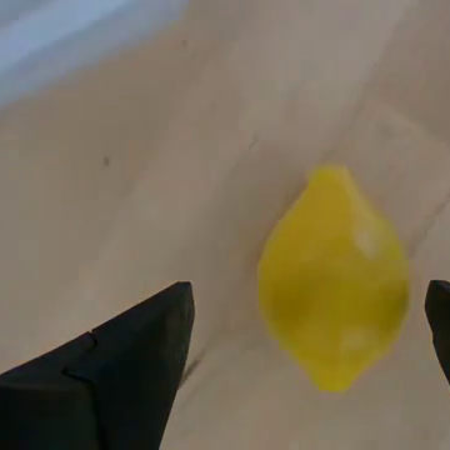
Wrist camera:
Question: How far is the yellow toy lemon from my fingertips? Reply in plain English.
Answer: 0.5 inches away.

